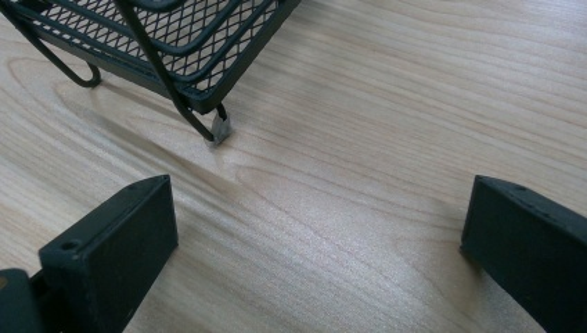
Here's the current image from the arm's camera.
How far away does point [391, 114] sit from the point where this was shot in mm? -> 118 mm
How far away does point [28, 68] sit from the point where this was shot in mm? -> 130 mm
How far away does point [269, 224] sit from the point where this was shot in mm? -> 99 mm
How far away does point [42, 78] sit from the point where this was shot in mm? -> 128 mm
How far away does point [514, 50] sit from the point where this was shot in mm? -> 133 mm
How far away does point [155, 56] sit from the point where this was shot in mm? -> 68 mm
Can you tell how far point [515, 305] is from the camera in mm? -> 87 mm
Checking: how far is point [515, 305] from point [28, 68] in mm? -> 203 mm
